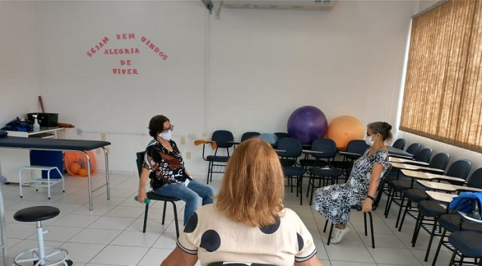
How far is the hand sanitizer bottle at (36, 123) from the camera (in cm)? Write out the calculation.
Edges: (36, 114), (36, 131)
Real span ≈ 28.1 cm
Apparent span = 131 - 114 = 17 px
Focal length ≈ 290 px
Depth = focal length · real span / apparent span = 290 · 28.1 / 17 = 479.4 cm
